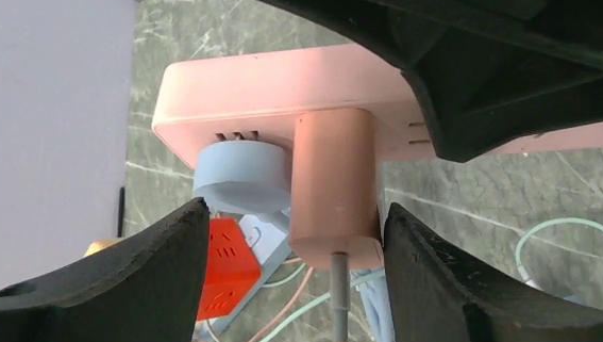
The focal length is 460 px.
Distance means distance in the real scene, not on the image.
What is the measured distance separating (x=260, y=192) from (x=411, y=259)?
6.3cm

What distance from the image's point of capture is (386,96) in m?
0.14

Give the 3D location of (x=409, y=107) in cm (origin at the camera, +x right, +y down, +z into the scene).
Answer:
(3.4, -2.0, 14.2)

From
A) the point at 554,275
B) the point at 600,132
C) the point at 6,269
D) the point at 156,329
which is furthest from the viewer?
the point at 6,269

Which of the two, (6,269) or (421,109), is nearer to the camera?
(421,109)

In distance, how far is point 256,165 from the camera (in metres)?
0.15

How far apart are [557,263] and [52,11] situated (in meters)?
0.56

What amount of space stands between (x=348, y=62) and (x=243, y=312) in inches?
12.79

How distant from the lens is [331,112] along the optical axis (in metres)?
0.14

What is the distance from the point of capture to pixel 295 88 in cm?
14.9

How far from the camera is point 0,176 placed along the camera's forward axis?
461mm

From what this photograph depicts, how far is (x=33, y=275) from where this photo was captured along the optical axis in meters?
0.47

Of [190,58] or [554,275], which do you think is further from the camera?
[190,58]

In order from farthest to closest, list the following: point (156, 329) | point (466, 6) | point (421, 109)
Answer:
point (421, 109) > point (156, 329) > point (466, 6)

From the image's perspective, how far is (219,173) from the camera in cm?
15.0

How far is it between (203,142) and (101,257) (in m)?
0.07

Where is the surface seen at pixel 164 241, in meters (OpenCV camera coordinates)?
(-0.031, 0.016, 0.106)

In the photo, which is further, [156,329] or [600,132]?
[600,132]

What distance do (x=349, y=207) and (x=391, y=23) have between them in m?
0.06

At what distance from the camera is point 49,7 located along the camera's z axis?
0.52m

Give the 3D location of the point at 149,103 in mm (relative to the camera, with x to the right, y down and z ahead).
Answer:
(-184, -82, 560)

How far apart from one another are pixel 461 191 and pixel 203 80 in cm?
21.6

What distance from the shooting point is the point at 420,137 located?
15.7cm
